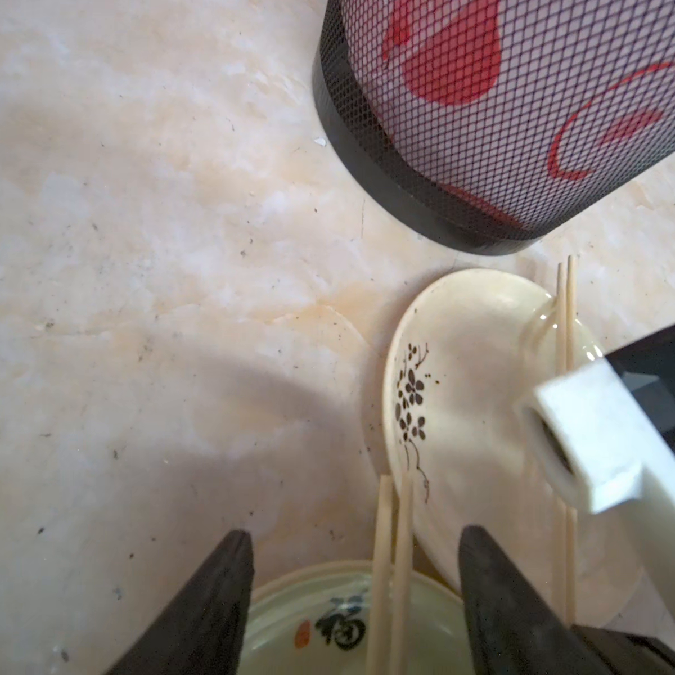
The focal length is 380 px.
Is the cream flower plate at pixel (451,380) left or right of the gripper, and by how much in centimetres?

right by 4.6 cm

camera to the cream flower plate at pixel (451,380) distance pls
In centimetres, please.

about 17.8 cm

